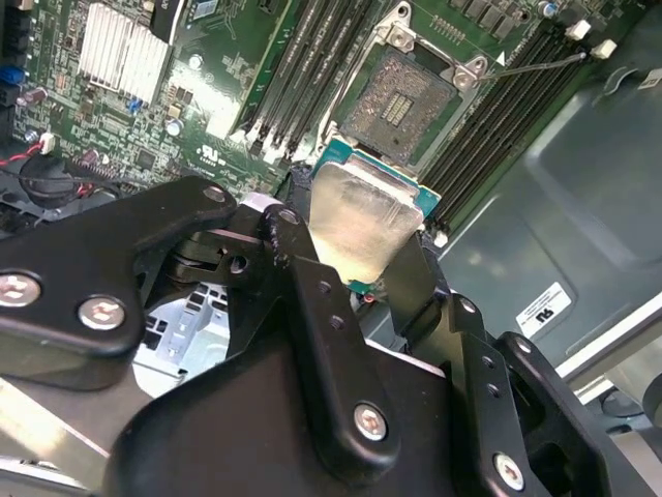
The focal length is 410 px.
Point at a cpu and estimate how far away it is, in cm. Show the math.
Pixel: (367, 213)
Endpoints: (311, 182), (402, 246)
Size in the image = √((402 − 311)² + (246 − 182)²) = 111 px
True size ≈ 4.2 cm
Depth = focal length × true size ÷ size in the image = 410 × 4.2 ÷ 111 = 15.5 cm
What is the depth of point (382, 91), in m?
0.251
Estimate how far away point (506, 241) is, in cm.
25.8
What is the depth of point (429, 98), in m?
0.253
